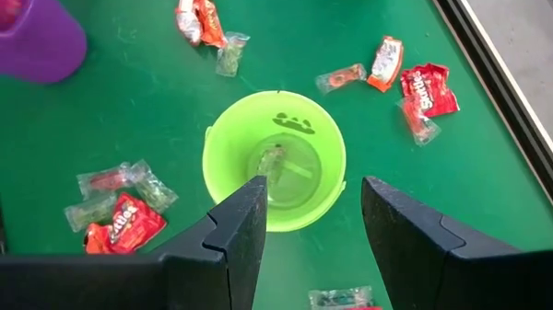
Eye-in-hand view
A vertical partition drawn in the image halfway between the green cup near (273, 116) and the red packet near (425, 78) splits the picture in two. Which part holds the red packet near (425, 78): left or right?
Right.

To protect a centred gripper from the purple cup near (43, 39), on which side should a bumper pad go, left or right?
Left.

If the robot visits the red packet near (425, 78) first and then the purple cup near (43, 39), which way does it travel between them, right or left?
Left.

